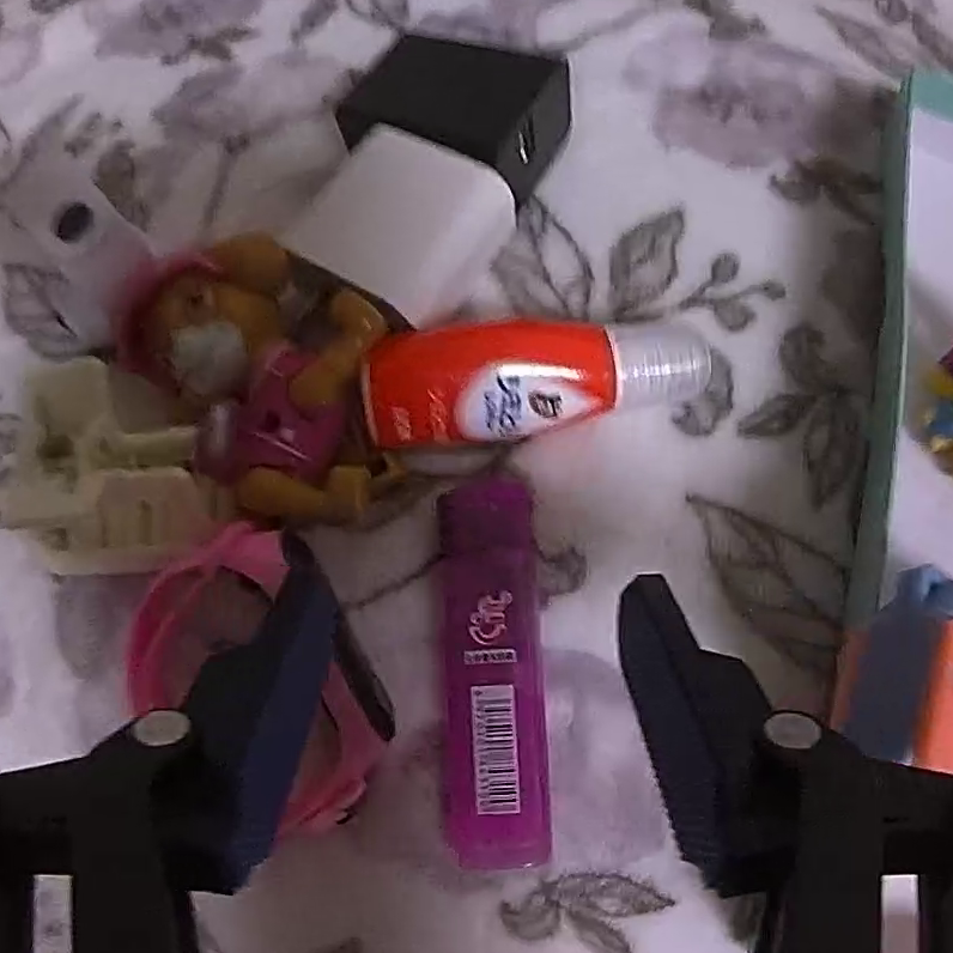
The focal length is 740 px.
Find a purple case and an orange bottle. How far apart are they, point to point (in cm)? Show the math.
Purple case: at (495, 678), depth: about 13.6 cm
Orange bottle: at (516, 396), depth: about 15.0 cm
Difference across the image: about 5.5 cm
Depth difference = 15.0 - 13.6 = 1.4 cm
Total distance = sqrt(difference across the image^2 + depth difference^2) = sqrt(5.5^2 + 1.4^2) = 5.7 cm
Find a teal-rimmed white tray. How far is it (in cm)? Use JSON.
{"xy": [899, 320], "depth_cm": 14.0}
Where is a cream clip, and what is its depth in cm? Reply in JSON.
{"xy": [97, 486], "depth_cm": 12.5}
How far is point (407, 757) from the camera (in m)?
0.14
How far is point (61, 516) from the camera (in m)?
0.12
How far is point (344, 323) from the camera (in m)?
0.15
